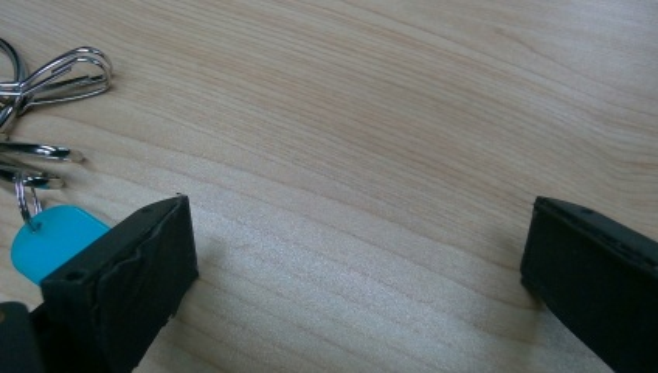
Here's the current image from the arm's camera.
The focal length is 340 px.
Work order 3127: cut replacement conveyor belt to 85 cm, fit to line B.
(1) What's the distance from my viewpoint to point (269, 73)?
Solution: 13.0cm
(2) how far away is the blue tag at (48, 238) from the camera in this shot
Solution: 9.7cm
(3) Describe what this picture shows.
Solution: A light wood-grain surface is seen between two black gripper fingers, with shiny metal rings and clips and a blue tag at the left edge.
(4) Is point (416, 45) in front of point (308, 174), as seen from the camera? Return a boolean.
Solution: false
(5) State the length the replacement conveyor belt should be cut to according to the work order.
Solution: 85 cm
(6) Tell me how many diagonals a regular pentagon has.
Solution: A regular pentagon has five diagonals.
